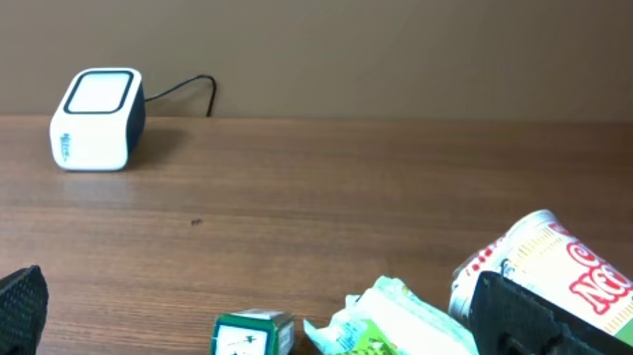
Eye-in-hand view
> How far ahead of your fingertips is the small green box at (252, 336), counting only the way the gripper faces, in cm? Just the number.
7.6
